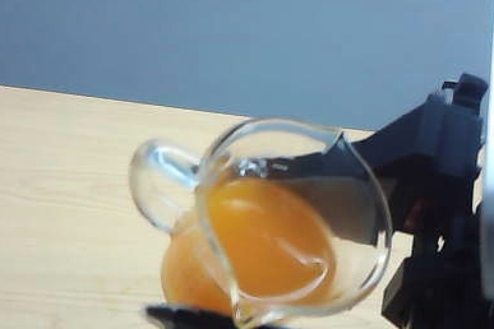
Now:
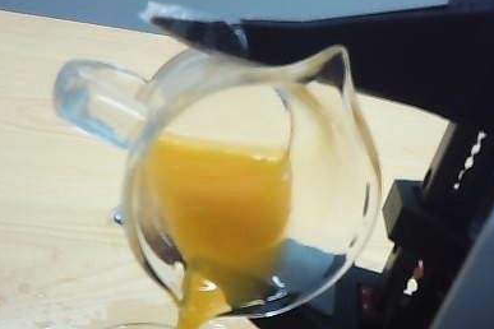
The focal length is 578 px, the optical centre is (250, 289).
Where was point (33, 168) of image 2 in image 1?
[34, 238]
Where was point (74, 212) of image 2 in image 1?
[74, 279]
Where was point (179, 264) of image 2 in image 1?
moved
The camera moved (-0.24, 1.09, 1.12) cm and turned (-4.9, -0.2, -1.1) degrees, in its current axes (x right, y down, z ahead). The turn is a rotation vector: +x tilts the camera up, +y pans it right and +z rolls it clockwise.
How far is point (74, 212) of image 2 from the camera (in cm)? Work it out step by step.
In image 1: (74, 279)
Lens distortion: small
With the camera's turn undone = (74, 279) rotated by (4.9, 0.2, 1.1) degrees = (76, 226)
Parallax in y = 226 - 212 = 14 px
Pixels from centre = 226 - 289 = -63 px
Depth = (focal length × move down - pixels from centre × move ahead) / parallax = (578 × 1.09 - (-63) × 1.12) / 14 = (630.02 - (-70.56)) / 14 = 700.58 / 14 = 50.0 cm
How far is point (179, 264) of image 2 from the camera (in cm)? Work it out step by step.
In image 1: it moved, so can't triangulate
Depth by eye ≈ 14.9 cm
